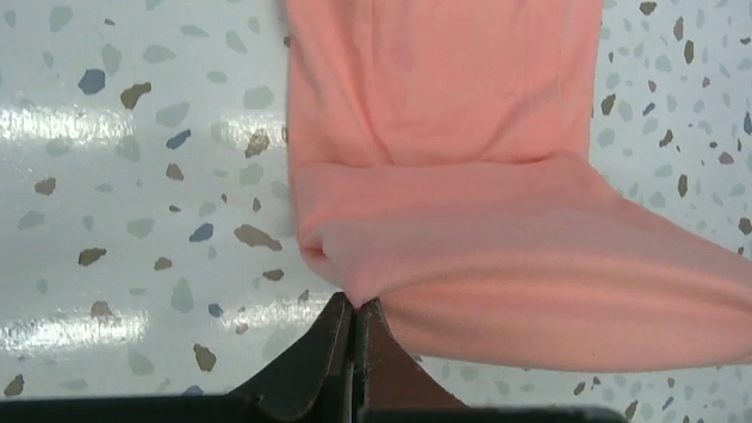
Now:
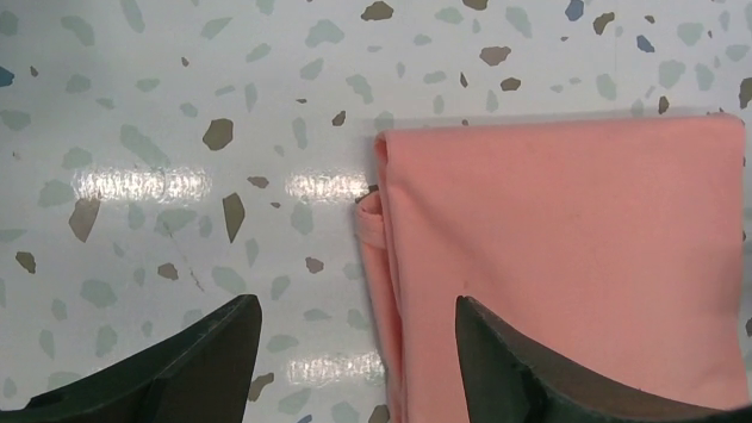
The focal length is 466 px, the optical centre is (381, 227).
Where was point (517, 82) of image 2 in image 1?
out of view
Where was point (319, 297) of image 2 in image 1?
[197, 14]
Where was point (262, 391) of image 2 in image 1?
[139, 100]
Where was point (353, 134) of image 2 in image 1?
out of view
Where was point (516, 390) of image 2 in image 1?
on the gripper
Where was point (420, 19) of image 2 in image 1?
out of view
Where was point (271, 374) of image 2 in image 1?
[147, 84]
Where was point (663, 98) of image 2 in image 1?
out of view
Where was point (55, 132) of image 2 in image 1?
out of view
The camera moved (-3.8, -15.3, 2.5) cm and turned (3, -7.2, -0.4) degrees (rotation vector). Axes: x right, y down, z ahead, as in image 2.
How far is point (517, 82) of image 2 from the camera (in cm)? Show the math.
Match in image 1: out of view, so can't triangulate
Depth by eye ≈ 29.2 cm
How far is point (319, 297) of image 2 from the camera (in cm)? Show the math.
Match in image 1: (197, 14)
Lens distortion: small
Without the rotation = (197, 14) rotated by (-3, 7.2, 0.4) degrees = (266, 49)
Parallax in y = 49 - 297 = -248 px
Pixels from centre = 49 - 227 = -178 px
Depth = (focal length × move down - pixels from centre × move ahead) / parallax = (466 × (-15.3) - (-178) × 2.5) / (-248) = (-7129.8 - (-445)) / (-248) = -6684.8 / (-248) = 27.0 cm
